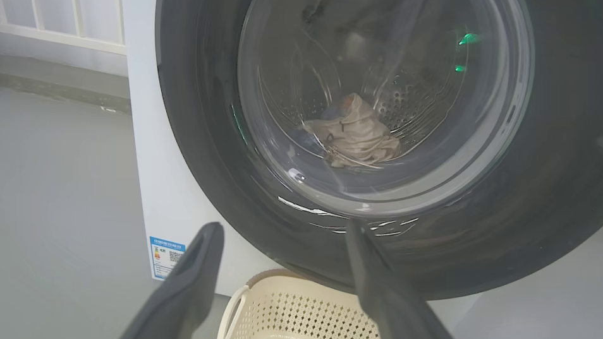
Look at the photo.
Seen from the camera, of the point at (84, 120) and the clothes near (357, 133) the further one is the point at (84, 120).
The photo places the point at (553, 93) at a depth of 33 centimetres.
Depth-wise, of the point at (119, 103) and the point at (591, 249), the nearer is the point at (591, 249).
The camera depth at the point at (231, 158) is 42 centimetres.
The estimated depth of the point at (123, 94) from the camera is 131 centimetres.
The distance of the clothes near (357, 133) from the point at (231, 158) is about 20 centimetres.
